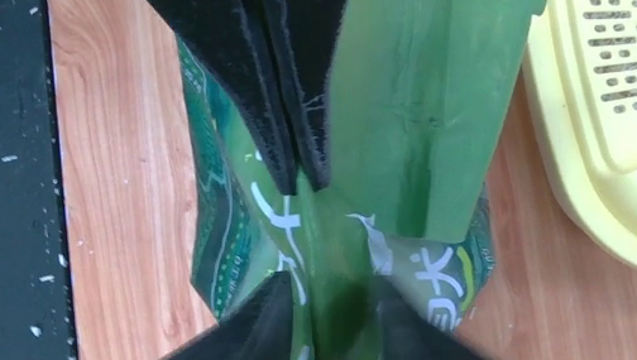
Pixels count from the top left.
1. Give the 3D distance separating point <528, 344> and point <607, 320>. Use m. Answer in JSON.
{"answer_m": 0.050}
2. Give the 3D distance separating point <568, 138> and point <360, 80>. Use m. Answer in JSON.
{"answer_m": 0.147}
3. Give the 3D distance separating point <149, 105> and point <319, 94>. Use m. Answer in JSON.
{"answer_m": 0.259}
